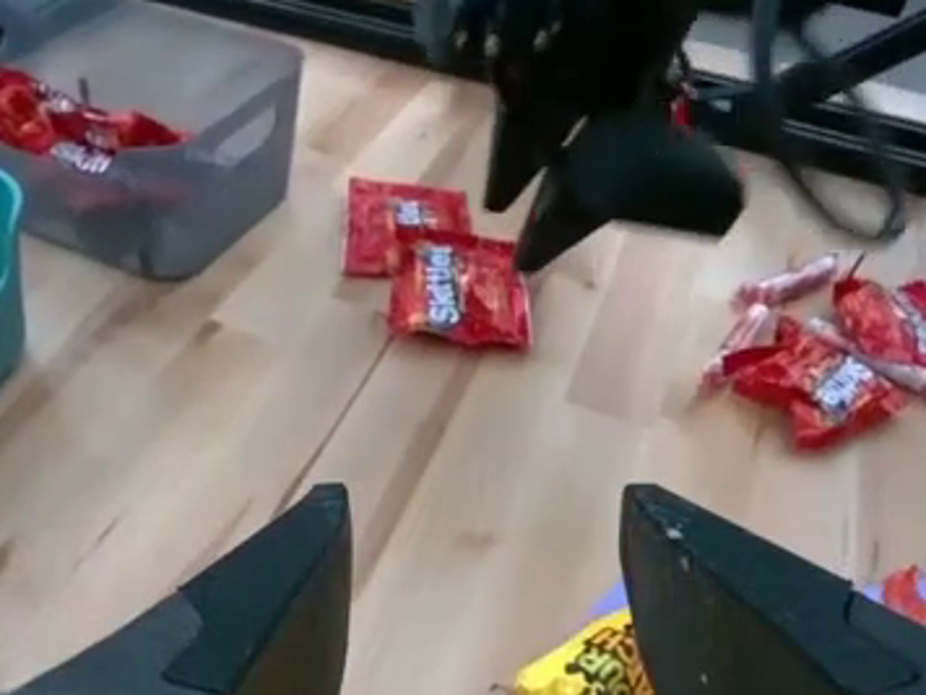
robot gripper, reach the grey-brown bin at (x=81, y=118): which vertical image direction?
up

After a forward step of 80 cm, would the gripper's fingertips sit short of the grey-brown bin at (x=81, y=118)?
no

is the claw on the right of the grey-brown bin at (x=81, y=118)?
yes

